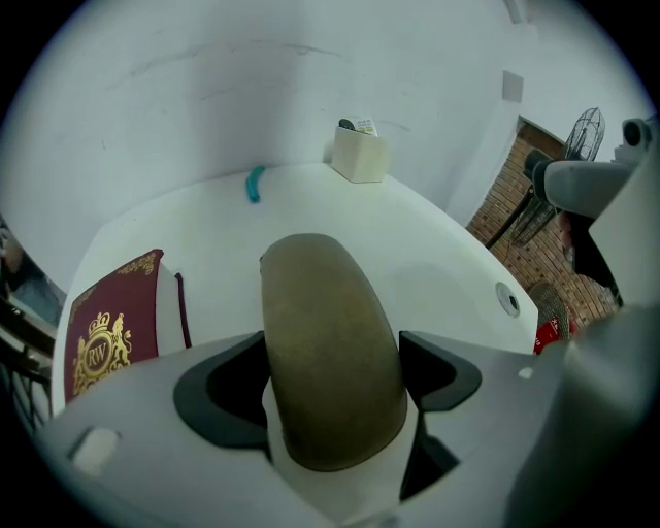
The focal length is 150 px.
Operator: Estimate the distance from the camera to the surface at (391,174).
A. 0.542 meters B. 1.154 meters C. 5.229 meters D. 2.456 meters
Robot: A
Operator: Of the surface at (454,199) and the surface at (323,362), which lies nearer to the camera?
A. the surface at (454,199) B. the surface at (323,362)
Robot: B
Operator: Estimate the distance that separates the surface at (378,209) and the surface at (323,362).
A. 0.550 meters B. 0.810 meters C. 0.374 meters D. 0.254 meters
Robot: D
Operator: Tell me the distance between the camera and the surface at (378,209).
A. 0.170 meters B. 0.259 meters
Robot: B
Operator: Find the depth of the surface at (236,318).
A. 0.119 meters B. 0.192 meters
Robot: A
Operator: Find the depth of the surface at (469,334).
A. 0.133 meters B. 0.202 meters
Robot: A
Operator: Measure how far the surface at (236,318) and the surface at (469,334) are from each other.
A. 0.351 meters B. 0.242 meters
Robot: B
